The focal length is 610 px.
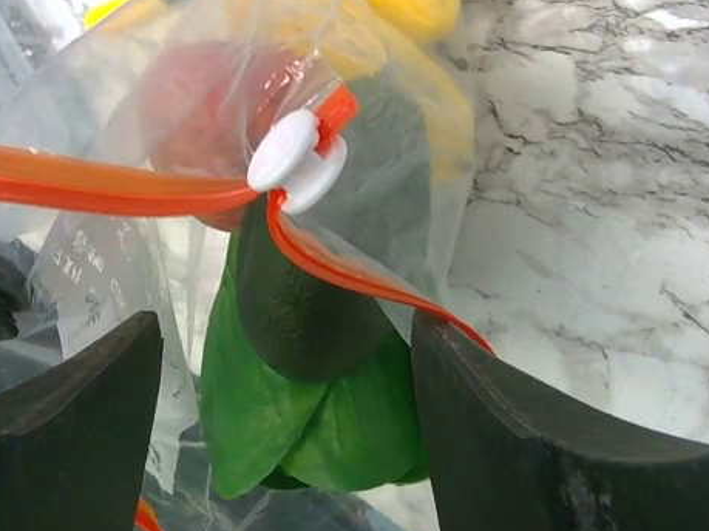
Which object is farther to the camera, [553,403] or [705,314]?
[705,314]

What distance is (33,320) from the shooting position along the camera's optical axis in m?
0.13

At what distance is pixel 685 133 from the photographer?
9.91 inches

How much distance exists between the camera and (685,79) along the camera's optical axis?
0.25 meters

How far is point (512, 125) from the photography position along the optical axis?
0.937 ft

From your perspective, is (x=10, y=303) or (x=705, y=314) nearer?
(x=10, y=303)

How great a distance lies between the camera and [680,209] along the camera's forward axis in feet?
0.85

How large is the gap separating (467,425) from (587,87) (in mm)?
213

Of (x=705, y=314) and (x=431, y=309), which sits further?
(x=705, y=314)

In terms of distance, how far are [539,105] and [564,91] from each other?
12 millimetres

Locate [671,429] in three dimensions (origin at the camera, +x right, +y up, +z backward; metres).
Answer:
(0.139, -0.072, -0.279)

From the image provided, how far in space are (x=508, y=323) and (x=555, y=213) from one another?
2.33 inches

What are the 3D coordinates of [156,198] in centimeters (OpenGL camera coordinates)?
(-3.6, 1.2, -10.8)

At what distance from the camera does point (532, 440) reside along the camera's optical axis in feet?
0.24

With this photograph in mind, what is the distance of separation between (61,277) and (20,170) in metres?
0.04

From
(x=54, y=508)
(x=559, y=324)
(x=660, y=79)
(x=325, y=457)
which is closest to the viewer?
(x=54, y=508)

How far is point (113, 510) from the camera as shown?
10.9 cm

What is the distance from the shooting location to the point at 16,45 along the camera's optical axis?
1.388ft

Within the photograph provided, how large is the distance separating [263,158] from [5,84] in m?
0.42

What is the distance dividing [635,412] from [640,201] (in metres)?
0.10

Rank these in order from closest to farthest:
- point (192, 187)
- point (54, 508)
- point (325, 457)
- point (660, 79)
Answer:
point (54, 508)
point (192, 187)
point (325, 457)
point (660, 79)

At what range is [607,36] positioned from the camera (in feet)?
0.85

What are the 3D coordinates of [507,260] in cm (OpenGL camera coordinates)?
(7.4, 0.3, -30.0)
